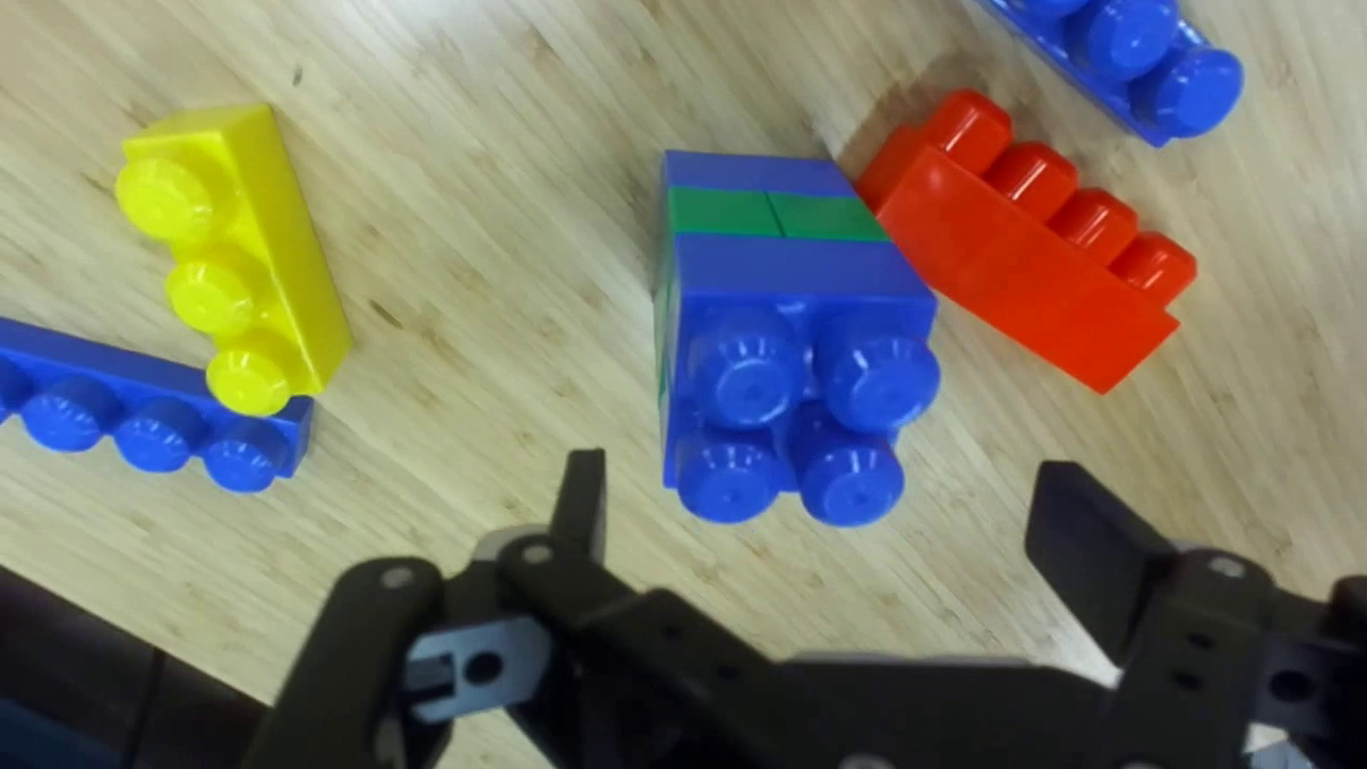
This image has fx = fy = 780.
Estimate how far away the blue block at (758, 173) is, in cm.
26.6
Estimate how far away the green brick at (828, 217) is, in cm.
23.6
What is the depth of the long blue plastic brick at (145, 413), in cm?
32.2
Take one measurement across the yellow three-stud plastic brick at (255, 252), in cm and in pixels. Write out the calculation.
Actual size ~ 5.6 cm
Opposite edges: (166, 285), (313, 231)
Apparent size = sqrt((313 - 166)**2 + (285 - 231)**2) = 157 px
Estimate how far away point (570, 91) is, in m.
0.272
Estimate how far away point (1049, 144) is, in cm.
28.8
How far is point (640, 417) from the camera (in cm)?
35.1
